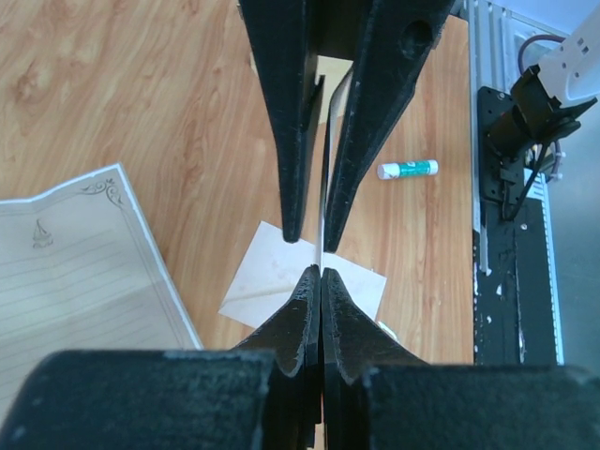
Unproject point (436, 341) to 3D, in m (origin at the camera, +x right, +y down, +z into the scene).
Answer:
(0.159, 0.136, 0.462)

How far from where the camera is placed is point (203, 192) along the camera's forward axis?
46.1cm

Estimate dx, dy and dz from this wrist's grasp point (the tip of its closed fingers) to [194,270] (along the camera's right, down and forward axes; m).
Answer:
(-0.117, 0.028, 0.279)

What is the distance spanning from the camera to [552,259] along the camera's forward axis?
542 mm

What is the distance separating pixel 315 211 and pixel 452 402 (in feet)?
1.493

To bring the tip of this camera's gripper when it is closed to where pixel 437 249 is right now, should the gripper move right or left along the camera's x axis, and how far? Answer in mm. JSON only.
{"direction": "right", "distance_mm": 167}

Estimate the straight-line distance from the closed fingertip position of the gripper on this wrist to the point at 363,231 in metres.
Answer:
0.349

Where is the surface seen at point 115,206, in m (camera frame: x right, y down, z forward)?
(-0.184, -0.018, 0.417)

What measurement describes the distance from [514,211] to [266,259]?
1.148 ft

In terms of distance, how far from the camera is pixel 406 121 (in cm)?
56.9

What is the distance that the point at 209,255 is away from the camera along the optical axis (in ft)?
1.432

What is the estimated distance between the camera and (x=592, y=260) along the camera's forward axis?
1.838ft

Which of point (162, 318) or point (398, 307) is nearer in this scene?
point (162, 318)

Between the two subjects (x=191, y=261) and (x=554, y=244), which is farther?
(x=554, y=244)

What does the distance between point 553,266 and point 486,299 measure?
0.129m

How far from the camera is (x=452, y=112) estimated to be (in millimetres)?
598

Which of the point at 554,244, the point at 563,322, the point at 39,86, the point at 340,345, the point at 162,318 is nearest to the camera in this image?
the point at 340,345

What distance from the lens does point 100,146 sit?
0.452m

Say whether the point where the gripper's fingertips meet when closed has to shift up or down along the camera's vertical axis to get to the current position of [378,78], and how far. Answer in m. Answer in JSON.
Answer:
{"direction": "up", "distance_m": 0.060}

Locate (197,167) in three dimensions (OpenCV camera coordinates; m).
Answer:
(-0.116, -0.066, 0.470)

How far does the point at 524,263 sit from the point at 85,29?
24.74 inches

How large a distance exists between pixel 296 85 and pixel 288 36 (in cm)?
1.3

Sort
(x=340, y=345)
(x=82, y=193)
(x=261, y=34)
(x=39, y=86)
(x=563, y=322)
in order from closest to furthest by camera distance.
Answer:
(x=340, y=345)
(x=261, y=34)
(x=82, y=193)
(x=39, y=86)
(x=563, y=322)

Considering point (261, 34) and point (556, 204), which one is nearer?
point (261, 34)

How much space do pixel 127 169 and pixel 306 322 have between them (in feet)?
1.348

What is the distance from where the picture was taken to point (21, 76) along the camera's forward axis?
0.459m

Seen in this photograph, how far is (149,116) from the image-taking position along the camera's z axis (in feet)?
1.569
